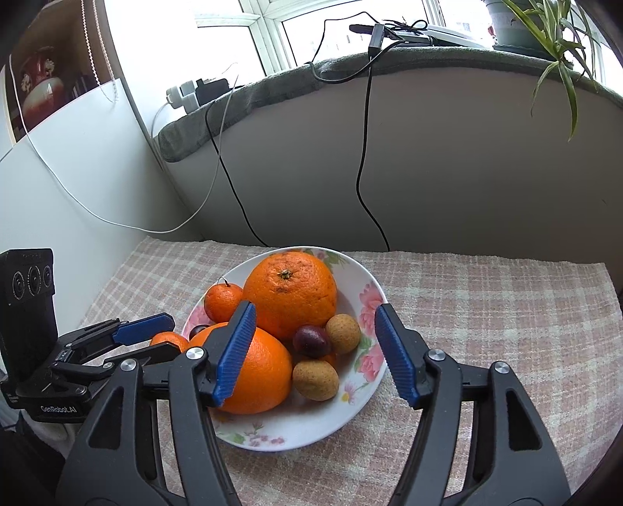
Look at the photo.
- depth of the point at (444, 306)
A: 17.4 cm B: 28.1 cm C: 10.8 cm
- A
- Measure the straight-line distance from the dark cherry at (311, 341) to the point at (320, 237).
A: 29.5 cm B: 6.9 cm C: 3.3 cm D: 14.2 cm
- A
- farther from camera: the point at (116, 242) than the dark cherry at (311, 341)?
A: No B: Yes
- B
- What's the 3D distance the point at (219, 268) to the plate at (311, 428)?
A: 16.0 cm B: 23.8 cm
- B
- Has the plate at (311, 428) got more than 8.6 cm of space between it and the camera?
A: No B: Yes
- B
